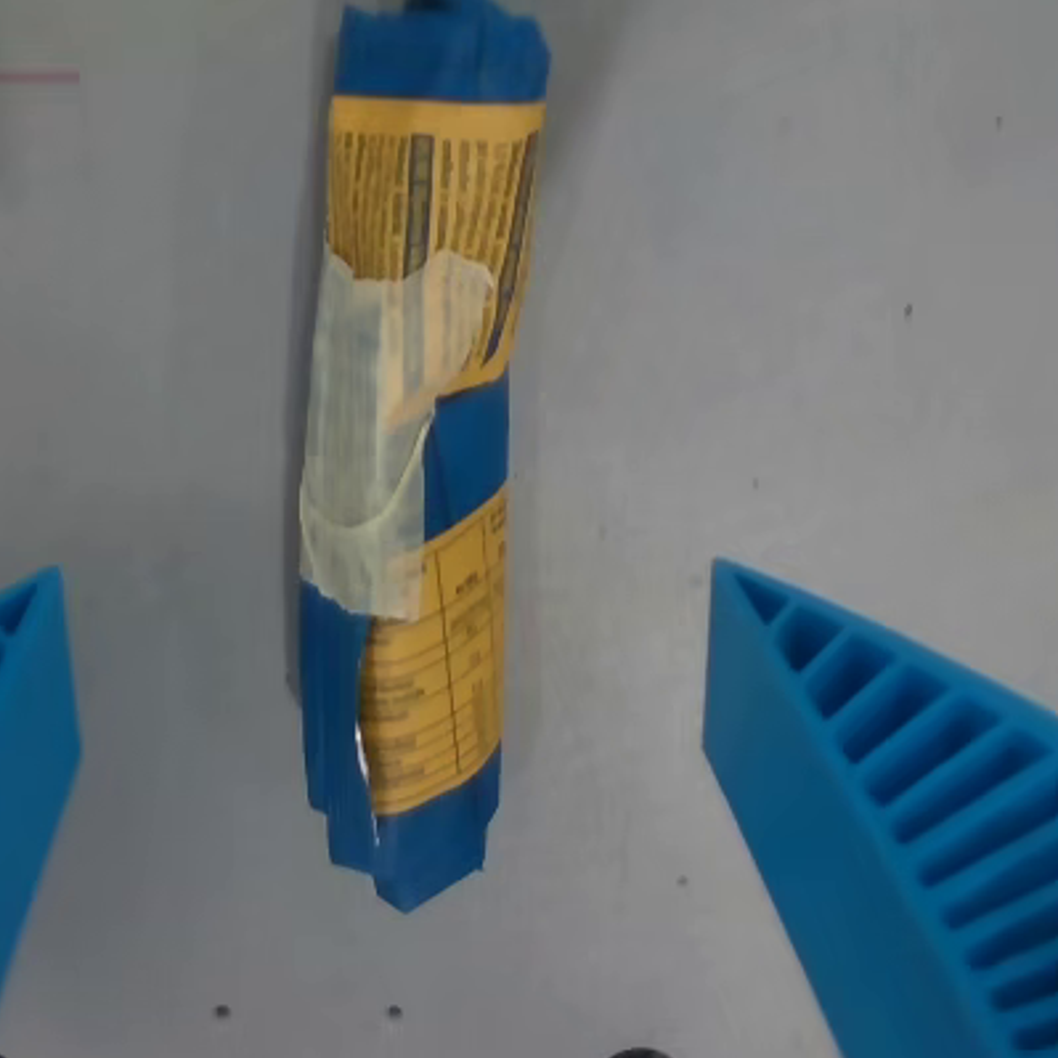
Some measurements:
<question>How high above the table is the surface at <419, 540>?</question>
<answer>Approximately 32 millimeters</answer>
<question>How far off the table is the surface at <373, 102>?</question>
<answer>Approximately 27 millimeters</answer>
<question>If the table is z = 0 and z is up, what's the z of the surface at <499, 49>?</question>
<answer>Approximately 34 millimeters</answer>
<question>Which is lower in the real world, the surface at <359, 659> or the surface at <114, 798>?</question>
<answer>The surface at <114, 798></answer>
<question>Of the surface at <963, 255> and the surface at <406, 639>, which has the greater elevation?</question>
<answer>The surface at <406, 639></answer>
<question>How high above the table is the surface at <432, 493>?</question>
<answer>Approximately 29 millimeters</answer>
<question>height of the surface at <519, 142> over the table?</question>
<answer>Approximately 31 millimeters</answer>
